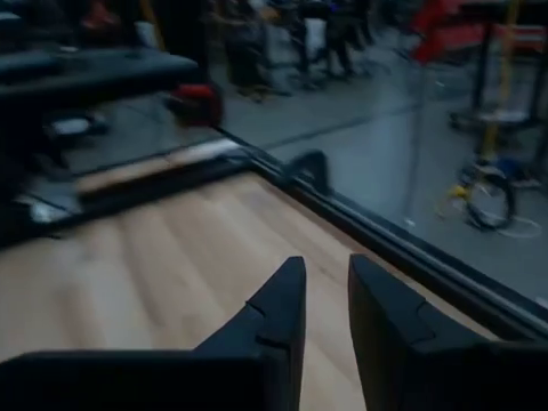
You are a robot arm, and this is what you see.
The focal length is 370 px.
farthest of the point at <175, 279> and the point at <164, 201>	the point at <164, 201>
farthest of the point at <163, 222> and the point at <444, 293>	the point at <163, 222>
farthest of the point at <484, 266> and the point at <505, 155>	the point at <505, 155>
the point at <31, 301> range from camera	40 centimetres
the point at <505, 155> ↔ the point at <164, 201> distance	254 centimetres
estimated 3D distance, the point at <31, 301> to the point at <444, 293>	43 centimetres
